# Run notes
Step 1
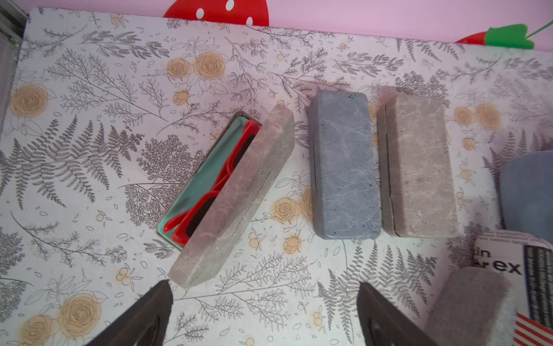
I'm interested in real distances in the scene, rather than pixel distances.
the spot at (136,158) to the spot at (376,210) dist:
28.5 centimeters
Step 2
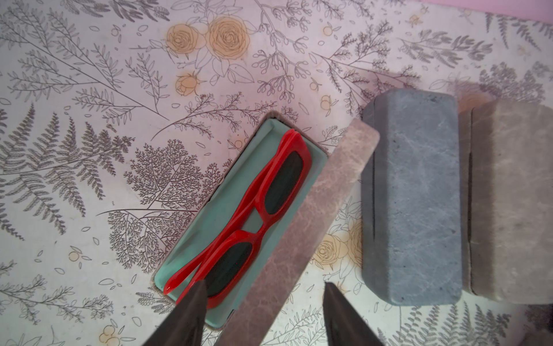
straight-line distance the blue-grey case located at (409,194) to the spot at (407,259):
4.7 centimeters
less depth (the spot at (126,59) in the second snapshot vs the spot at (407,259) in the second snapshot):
The spot at (407,259) in the second snapshot
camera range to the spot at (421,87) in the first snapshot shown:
28.2 centimeters
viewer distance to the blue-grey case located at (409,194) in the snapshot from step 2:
15.2 centimeters
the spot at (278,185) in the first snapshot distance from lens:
24.3 centimeters
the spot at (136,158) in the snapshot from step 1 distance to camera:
23.4 centimeters
